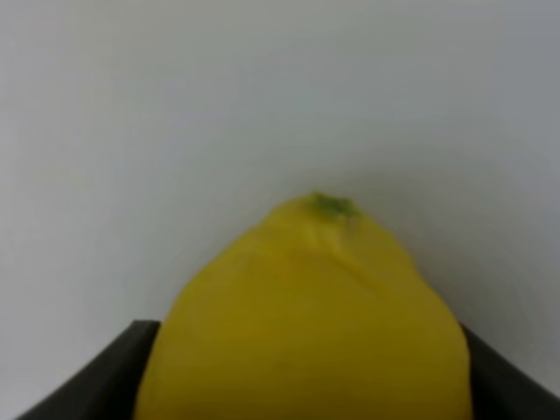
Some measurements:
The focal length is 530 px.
Farther one, the spot at pixel x=525, y=31 or the lemon located at x=307, y=307?
=> spot at pixel x=525, y=31
Let me know the depth of the spot at pixel x=536, y=276. (Unit: inches) No need to be exact. Leave out the unit.
=> 5
Out of the spot at pixel x=375, y=367 and the spot at pixel x=102, y=275, which is closer in?
=> spot at pixel x=375, y=367
Determine whether the spot at pixel x=326, y=134 is located at a distance greater than 10 inches from the camera.
=> nope
what is distance of the spot at pixel x=87, y=327 to the camera
(Unit: inches) No need to be exact. Leave out the unit.
=> 4
Depth estimate for the spot at pixel x=507, y=205, please. (Unit: inches) No need to be exact. Leave out the unit.
=> 5
